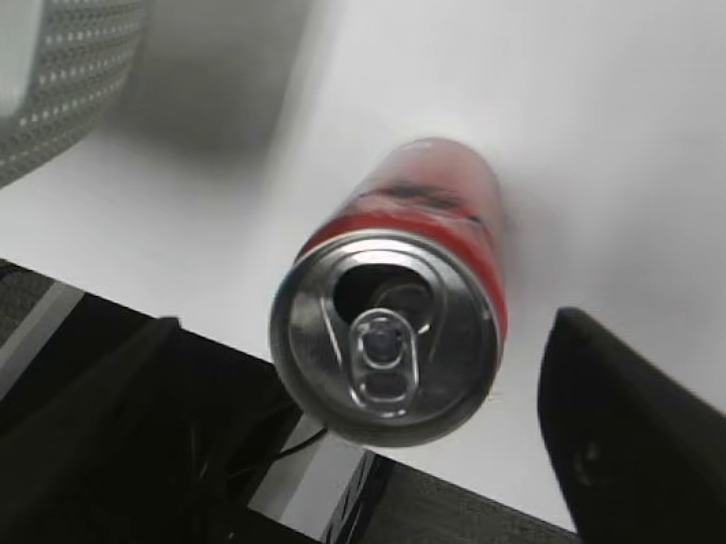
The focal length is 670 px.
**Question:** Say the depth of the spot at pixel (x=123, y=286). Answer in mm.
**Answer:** Roughly 322 millimeters.

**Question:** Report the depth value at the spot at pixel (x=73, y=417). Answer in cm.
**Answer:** Roughly 8.6 centimeters.

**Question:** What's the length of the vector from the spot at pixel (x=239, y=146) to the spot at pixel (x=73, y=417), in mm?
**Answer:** Roughly 219 millimeters.

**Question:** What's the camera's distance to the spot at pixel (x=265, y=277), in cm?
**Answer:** Roughly 30.9 centimeters.

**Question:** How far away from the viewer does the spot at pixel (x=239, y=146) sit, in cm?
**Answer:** Roughly 29.2 centimeters.

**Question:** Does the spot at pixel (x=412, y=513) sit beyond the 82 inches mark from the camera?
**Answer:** No.

